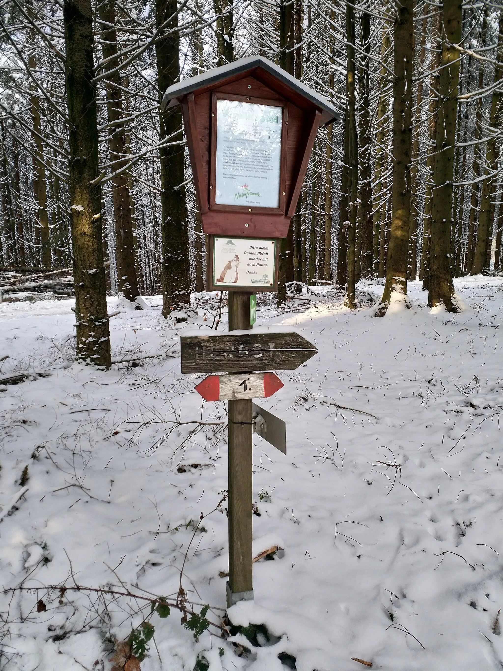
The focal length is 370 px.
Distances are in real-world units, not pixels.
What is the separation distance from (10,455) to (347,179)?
11581 millimetres

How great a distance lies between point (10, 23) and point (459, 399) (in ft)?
28.0

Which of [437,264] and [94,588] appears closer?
[94,588]

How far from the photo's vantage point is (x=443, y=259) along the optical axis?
7.82m

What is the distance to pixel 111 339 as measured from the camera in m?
7.17

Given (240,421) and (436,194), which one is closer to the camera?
(240,421)

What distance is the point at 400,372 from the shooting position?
560cm

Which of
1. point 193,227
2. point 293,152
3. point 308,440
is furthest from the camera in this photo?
point 193,227

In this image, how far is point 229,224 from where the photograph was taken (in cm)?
193

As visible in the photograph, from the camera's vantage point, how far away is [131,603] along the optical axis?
2145 millimetres

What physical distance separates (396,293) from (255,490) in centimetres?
599

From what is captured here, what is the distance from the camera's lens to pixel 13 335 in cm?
691

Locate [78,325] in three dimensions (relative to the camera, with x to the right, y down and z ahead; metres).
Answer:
(-2.29, -0.13, 4.93)

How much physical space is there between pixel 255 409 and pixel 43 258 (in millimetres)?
17687

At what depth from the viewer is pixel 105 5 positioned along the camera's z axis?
7.29 metres

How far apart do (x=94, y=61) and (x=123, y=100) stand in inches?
152

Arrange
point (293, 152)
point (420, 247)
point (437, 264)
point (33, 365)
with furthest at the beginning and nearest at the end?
1. point (420, 247)
2. point (437, 264)
3. point (33, 365)
4. point (293, 152)

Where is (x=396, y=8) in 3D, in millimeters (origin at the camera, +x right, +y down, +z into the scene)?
(2818, -6363, 7238)

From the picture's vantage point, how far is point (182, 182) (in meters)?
7.85

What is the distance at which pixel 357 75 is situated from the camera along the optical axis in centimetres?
1066

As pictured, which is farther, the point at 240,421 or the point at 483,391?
the point at 483,391

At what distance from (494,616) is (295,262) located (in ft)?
40.5

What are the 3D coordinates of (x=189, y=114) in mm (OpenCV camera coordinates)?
(-301, -1079, 1817)
